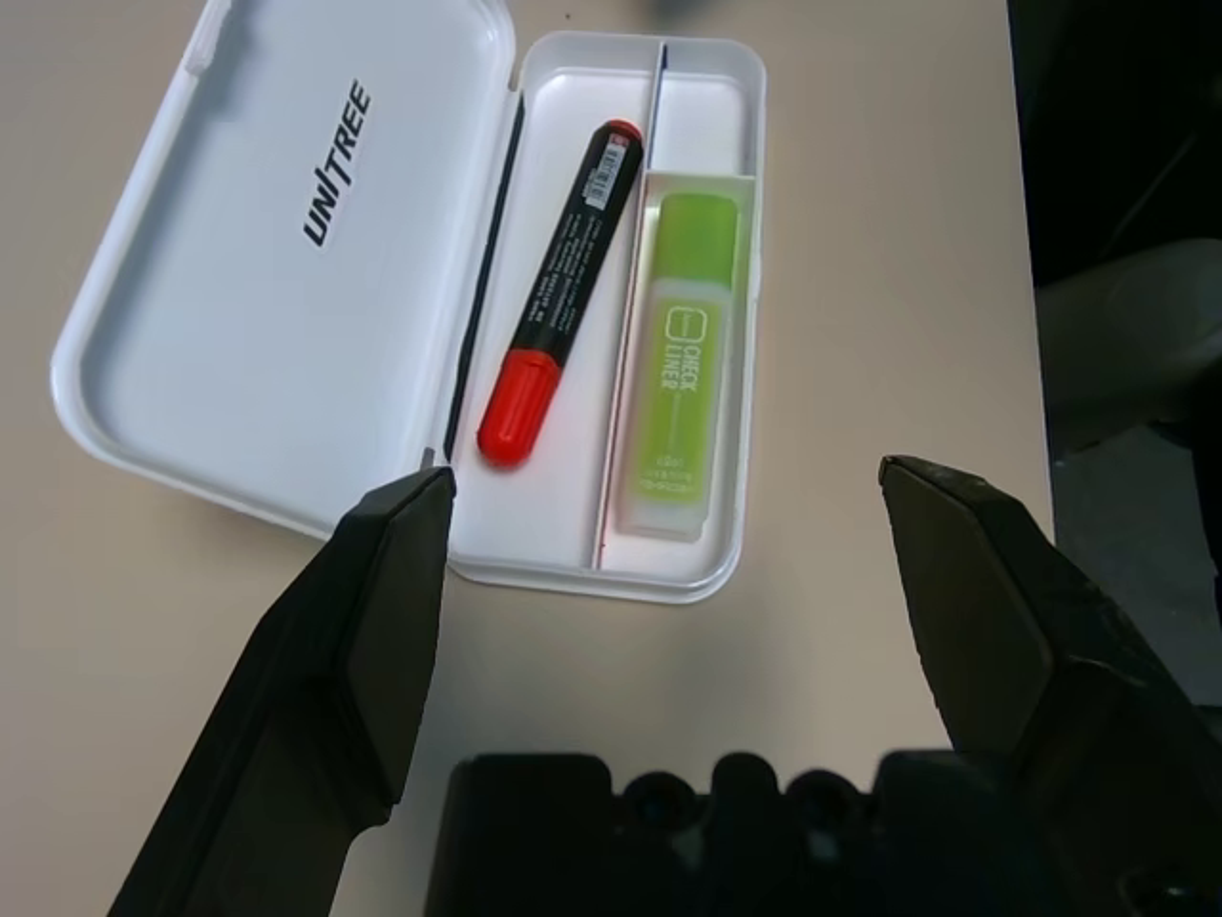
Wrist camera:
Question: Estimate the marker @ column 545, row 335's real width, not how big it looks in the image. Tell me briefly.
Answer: Side to side, the width of the marker @ column 545, row 335 is about 1.6 cm.

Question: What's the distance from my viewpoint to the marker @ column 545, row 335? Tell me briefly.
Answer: Along the camera's viewing axis, the marker @ column 545, row 335 is 21.9 cm out.

